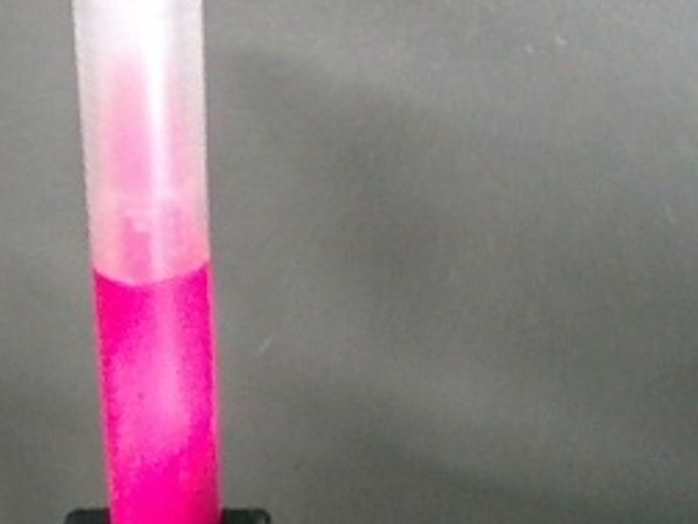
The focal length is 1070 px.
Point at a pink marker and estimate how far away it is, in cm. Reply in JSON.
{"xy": [139, 26], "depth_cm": 11.9}
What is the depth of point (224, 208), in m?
0.217
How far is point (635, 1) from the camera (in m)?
0.202
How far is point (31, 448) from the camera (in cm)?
23.6
